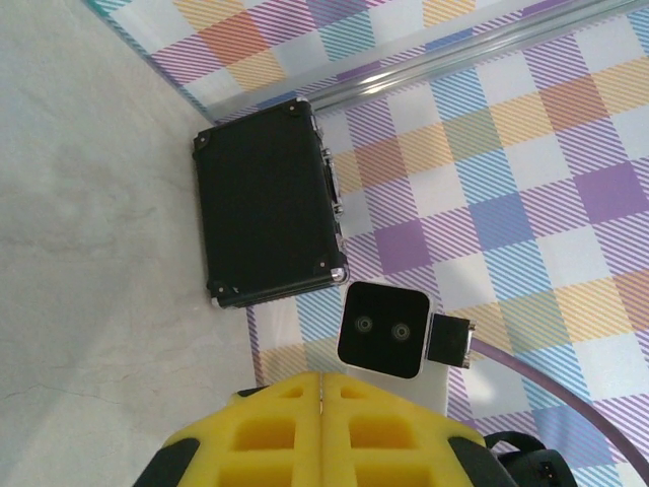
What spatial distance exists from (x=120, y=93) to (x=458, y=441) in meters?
0.589

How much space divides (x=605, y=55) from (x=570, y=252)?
37.2cm

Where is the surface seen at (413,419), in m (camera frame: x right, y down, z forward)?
(0.017, 0.031, 0.070)

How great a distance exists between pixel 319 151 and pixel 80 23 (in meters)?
0.343

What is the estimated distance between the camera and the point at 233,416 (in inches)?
2.77

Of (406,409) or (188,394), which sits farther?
(188,394)

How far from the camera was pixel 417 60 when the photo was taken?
2.527ft

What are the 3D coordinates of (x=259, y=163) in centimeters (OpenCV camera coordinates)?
(-9.2, -12.5, 61.6)

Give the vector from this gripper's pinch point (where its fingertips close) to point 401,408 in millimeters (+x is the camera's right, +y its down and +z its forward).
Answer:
(14, -5, -20)

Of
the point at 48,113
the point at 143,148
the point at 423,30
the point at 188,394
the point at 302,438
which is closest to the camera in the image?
the point at 302,438

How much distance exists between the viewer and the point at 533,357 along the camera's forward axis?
25.27 inches

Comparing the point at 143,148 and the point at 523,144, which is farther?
the point at 523,144

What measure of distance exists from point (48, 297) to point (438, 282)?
1.888 ft

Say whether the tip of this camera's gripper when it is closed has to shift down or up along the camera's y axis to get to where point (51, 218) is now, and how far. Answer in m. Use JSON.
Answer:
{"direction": "up", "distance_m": 0.060}

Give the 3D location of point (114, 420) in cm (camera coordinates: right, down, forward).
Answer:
(-19.9, 17.1, 38.3)

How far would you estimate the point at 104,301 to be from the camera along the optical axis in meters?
0.411

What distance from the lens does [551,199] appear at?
0.685 meters

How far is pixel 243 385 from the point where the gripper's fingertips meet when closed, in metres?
0.596

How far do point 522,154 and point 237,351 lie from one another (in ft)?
1.990

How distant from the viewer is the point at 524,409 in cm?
63.5

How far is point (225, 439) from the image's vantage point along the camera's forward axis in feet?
0.210

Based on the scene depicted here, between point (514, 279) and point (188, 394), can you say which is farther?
point (514, 279)

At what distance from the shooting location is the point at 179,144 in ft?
2.116

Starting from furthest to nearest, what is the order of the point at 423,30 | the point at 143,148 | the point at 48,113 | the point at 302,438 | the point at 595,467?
the point at 423,30 → the point at 595,467 → the point at 143,148 → the point at 48,113 → the point at 302,438

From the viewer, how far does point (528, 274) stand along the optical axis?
67.0cm

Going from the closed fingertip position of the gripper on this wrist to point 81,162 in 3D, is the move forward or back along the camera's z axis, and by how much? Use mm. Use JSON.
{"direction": "forward", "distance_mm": 335}

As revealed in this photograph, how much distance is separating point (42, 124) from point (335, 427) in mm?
452
